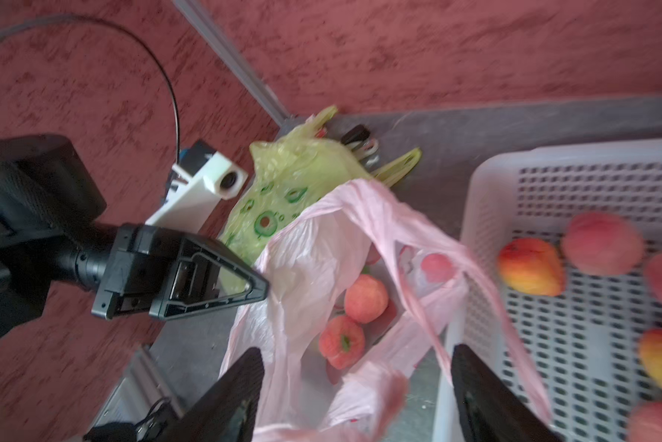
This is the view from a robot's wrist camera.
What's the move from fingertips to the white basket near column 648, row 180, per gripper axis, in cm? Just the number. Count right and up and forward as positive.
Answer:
(30.3, 0.5, 18.7)
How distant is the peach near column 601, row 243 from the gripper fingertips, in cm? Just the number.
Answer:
30.3
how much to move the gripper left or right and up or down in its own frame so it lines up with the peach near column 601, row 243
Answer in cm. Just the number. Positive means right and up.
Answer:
(25.4, -4.8)
